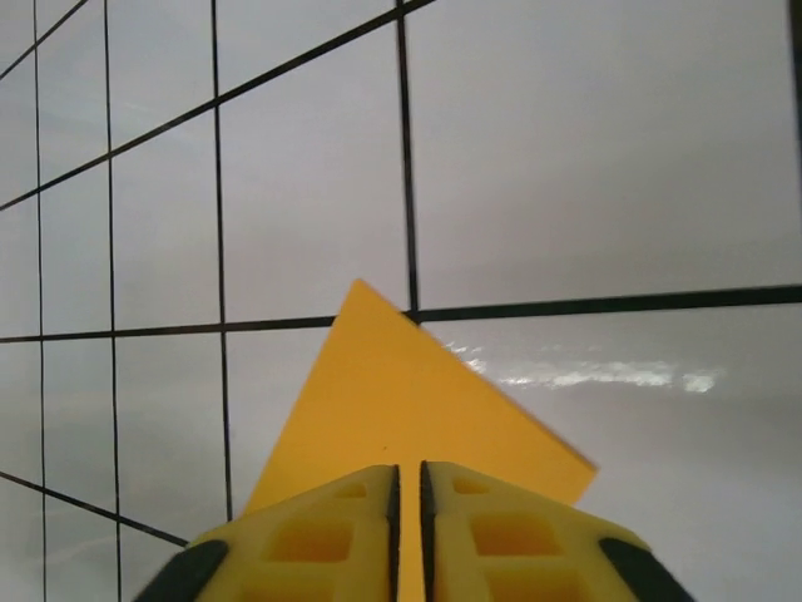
The paper seen at (414, 401) sideways from the fingers: how far? (Unit: centimetres)
right 0.2cm
How far ahead along the tool axis is the paper seen at (414, 401) from the TCP?
(A) 1.5cm
(B) 2.9cm
(C) 5.9cm
(D) 11.8cm
(C) 5.9cm
